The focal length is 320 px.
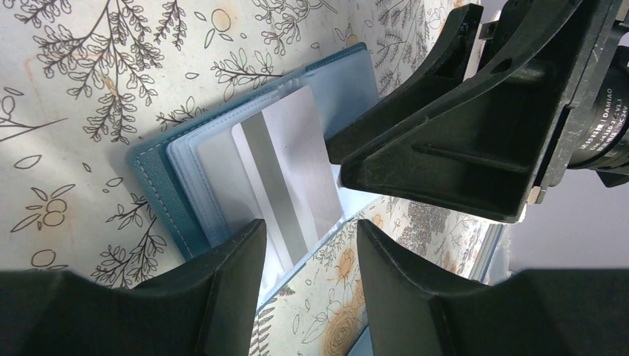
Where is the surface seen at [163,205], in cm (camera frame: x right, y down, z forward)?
(-5.8, 0.9, 12.1)

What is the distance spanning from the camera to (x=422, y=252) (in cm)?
33.3

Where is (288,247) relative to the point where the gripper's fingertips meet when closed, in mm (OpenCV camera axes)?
(-13, 17, 22)

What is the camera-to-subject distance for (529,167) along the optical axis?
0.443 feet

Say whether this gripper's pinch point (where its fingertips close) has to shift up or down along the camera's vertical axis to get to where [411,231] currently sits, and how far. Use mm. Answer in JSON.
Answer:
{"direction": "down", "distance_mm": 29}

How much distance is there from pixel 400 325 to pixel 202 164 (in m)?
0.093

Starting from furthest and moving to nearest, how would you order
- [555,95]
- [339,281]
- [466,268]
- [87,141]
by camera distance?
1. [466,268]
2. [339,281]
3. [555,95]
4. [87,141]

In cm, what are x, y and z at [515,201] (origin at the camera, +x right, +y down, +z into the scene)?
(8.8, 0.9, 14.0)

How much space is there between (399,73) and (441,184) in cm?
13.3

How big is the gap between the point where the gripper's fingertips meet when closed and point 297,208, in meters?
0.025

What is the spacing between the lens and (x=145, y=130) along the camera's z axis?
0.384 ft

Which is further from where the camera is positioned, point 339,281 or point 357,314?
point 357,314

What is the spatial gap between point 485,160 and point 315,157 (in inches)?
3.31

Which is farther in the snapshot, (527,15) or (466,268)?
(466,268)

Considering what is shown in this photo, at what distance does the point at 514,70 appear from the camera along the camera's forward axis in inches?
4.89

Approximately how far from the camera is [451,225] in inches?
15.42

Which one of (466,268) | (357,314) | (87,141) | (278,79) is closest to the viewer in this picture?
(87,141)

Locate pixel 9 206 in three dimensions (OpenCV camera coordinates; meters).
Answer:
(-0.090, 0.007, 0.093)

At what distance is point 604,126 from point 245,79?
0.173 m

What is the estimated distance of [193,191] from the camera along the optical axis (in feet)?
0.410

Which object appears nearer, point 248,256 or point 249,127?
point 248,256

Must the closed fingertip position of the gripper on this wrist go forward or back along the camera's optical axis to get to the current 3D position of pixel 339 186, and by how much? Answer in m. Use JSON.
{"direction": "forward", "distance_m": 0.050}

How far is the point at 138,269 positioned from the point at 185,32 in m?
0.094

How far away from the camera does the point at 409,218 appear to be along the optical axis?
297 mm

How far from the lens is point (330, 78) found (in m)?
0.181

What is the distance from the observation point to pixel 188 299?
58 millimetres

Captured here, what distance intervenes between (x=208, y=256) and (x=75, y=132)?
2.34 inches
